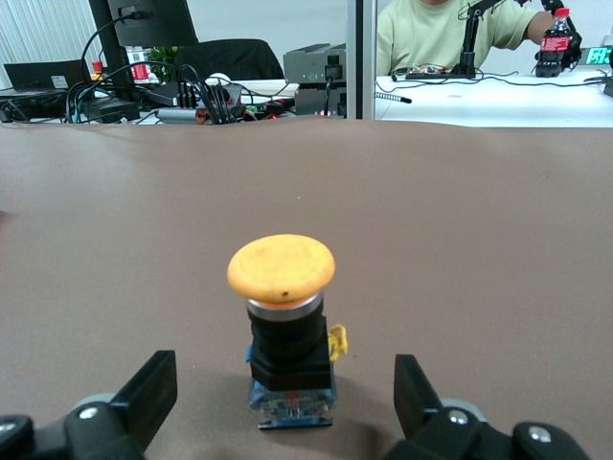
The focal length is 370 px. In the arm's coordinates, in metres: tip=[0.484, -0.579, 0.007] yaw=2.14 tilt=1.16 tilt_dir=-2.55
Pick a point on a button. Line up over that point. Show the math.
Button: at (282, 270)
Going straight down, the gripper lands at: (286, 374)
Error right in the picture ≈ 0.005 m
Error up in the picture ≈ -0.009 m (as if seen from straight overhead; perspective puts the point's pixel above the landing spot)
Picture right, in the arm's axes = (cos(yaw), sin(yaw)) = (cos(2.14), sin(2.14)) = (-0.539, 0.842)
Picture up, in the arm's axes = (-sin(yaw), cos(yaw)) = (-0.842, -0.539)
Move = error right × picture right + error up × picture up = 0.005 × (-0.539, 0.842) + (-0.009) × (-0.842, -0.539) = (0.005, 0.009) m
Goal = tip + move = (0.484, -0.579) + (0.005, 0.009) = (0.489, -0.570) m
Distance to move = √(0.005² + 0.009²) = 0.010 m
Lined up before the move (within 0.02 m)? 0.010 < 0.02, so yes
